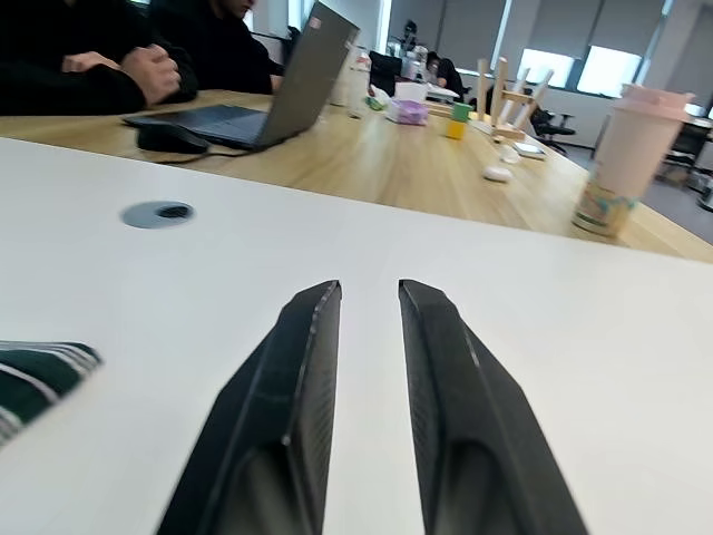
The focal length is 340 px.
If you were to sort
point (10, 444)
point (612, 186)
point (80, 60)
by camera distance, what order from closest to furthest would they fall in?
point (10, 444)
point (612, 186)
point (80, 60)

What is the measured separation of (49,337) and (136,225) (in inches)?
5.94

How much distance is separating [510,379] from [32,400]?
0.191 m

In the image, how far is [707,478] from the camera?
0.582 ft

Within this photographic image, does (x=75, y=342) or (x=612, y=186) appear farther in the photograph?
(x=612, y=186)

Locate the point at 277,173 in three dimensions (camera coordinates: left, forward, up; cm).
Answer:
(12.0, 49.5, 15.9)

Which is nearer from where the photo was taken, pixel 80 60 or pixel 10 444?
pixel 10 444

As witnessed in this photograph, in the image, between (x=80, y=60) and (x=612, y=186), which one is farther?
(x=80, y=60)

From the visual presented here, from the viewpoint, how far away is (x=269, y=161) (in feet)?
1.772

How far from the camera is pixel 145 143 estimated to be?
0.488 metres

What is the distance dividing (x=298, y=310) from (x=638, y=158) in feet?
1.657

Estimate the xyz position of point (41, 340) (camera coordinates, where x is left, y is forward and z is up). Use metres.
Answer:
(0.172, 0.182, -0.032)

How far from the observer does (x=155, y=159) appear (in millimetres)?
463

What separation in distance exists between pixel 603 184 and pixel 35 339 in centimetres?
58.0

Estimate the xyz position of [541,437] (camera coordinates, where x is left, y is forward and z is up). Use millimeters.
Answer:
(-30, 56, -26)

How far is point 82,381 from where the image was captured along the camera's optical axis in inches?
6.49

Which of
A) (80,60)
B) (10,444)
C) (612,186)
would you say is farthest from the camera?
(80,60)

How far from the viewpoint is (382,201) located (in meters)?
0.465

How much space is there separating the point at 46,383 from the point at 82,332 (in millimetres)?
50

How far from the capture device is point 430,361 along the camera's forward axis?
6.3 cm

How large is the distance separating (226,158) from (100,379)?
0.425 m

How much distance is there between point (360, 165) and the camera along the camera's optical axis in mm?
596

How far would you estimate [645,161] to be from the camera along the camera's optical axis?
40.2cm
